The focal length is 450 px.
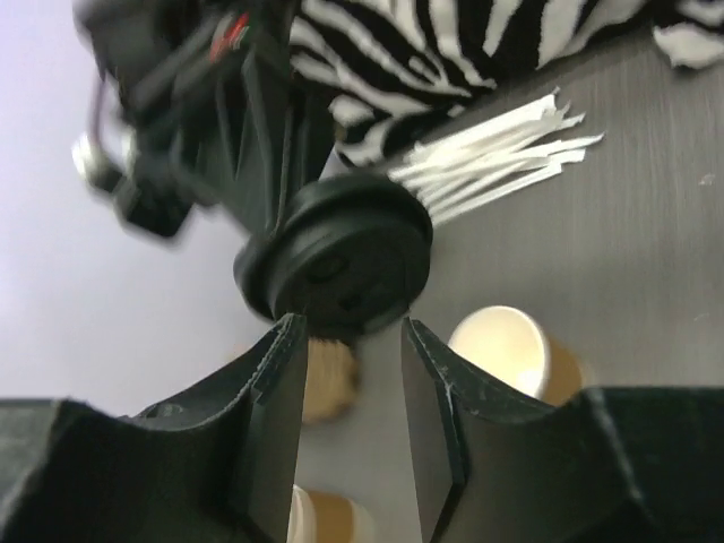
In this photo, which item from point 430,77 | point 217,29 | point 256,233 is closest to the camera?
point 256,233

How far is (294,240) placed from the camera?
0.166 metres

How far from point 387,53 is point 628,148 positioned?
30.3 cm

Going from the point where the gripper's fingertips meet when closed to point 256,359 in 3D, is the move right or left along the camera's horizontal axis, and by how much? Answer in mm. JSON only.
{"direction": "left", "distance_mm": 22}

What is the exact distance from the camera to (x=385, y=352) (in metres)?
0.565

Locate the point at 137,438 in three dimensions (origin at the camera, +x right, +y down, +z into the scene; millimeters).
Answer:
(-22, 16, 42)

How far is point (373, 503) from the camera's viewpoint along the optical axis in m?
0.489

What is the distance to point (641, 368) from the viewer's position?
0.329 meters

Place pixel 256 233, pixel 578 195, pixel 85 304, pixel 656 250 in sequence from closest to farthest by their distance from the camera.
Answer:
pixel 256 233 < pixel 656 250 < pixel 578 195 < pixel 85 304

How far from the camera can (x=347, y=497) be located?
524mm

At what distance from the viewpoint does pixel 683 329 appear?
0.317 m

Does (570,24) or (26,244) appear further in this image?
(26,244)

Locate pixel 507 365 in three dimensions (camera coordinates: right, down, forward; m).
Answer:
(0.104, 0.066, 0.319)

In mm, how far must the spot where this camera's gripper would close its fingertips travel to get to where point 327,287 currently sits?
35

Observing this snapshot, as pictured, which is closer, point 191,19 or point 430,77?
point 191,19

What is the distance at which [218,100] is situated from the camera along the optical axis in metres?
0.193

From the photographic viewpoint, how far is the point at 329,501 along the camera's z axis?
499 mm

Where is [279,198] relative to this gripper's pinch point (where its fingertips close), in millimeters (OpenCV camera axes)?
(-28, -47, 18)

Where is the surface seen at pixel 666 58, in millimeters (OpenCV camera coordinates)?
(277, -197, 401)

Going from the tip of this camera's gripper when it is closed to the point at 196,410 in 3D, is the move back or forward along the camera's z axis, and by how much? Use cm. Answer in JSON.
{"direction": "back", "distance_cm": 7.6}

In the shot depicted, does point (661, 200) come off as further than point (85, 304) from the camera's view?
No

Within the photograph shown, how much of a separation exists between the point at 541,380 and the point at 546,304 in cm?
13.1

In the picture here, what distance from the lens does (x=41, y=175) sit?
0.586 meters

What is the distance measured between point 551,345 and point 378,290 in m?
0.200

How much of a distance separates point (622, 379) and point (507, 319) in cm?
10.3

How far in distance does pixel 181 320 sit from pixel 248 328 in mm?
109

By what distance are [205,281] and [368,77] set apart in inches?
15.47
